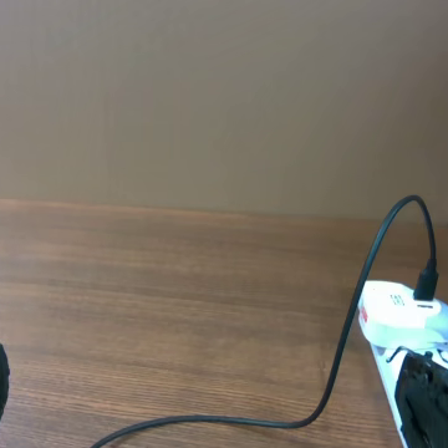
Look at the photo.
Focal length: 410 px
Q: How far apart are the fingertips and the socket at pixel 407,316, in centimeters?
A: 28.5cm
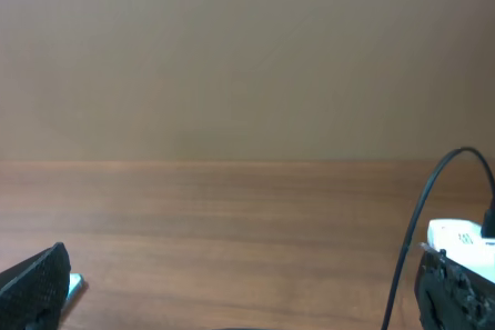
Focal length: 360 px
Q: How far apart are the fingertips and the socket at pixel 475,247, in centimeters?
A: 30.8cm
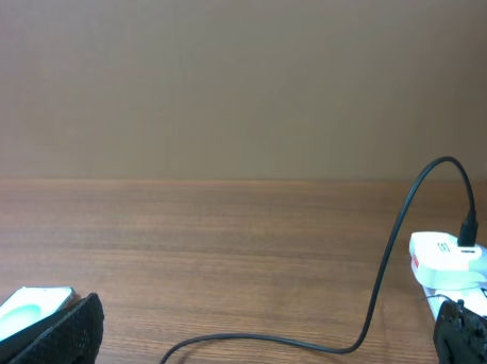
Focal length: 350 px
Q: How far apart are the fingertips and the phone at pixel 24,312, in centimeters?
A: 36.6cm
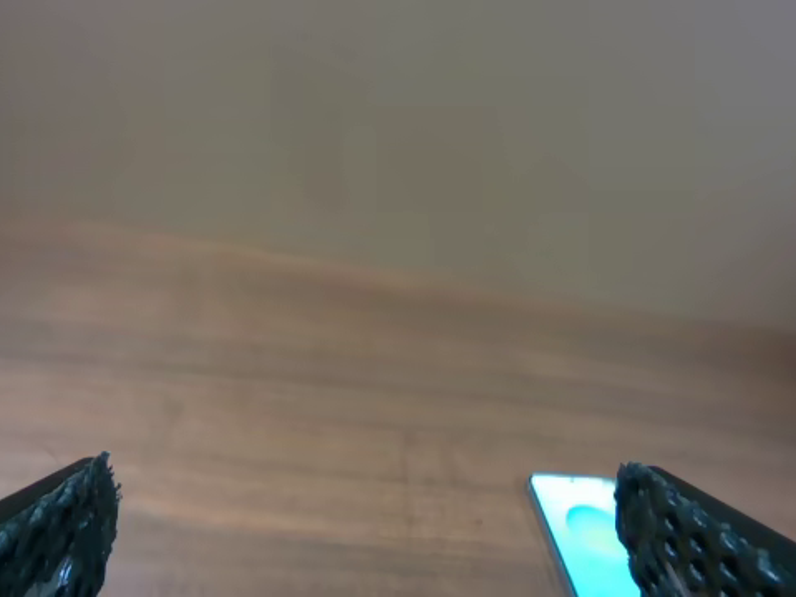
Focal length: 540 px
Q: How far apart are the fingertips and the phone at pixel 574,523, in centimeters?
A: 31.7cm
